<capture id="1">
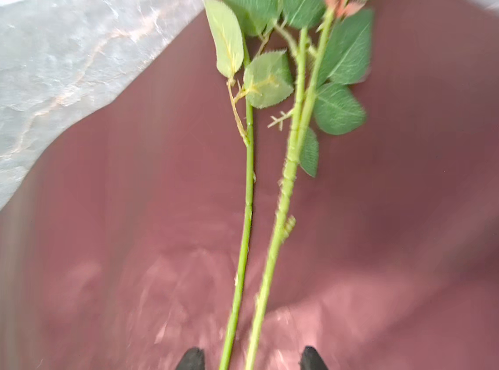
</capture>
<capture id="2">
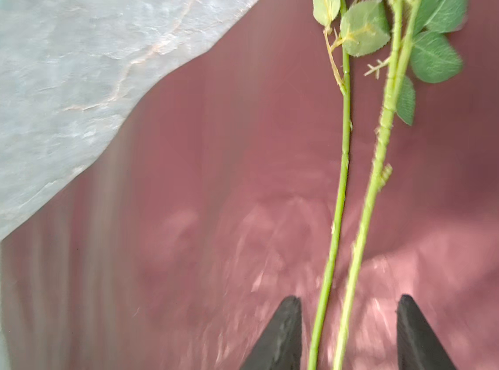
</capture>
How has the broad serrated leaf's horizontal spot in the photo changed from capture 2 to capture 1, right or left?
left
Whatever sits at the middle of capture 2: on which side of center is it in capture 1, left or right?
left
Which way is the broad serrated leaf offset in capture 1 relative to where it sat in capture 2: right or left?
left
